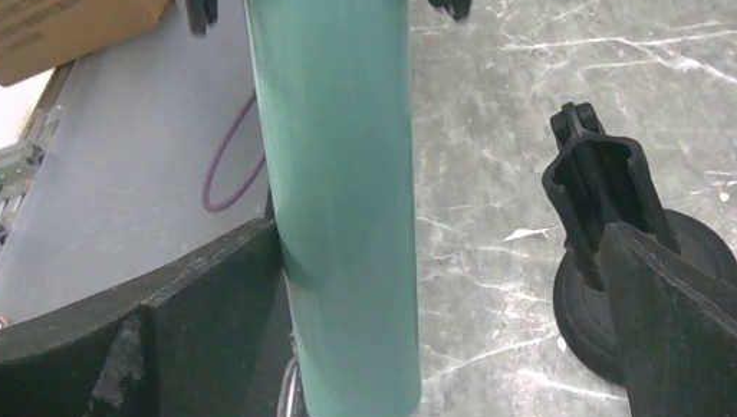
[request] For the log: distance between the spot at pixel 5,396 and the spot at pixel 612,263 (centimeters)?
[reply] approx 11.2 cm
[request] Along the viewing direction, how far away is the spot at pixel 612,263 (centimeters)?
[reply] Maybe 13.5 cm.
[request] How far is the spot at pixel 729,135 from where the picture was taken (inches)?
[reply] It's 15.6 in away.
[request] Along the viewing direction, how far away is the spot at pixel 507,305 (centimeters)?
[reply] 42.2 cm, roughly.
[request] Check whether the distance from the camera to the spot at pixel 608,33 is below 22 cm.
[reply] No.
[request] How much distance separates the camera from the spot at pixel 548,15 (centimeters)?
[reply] Close to 54.1 cm.
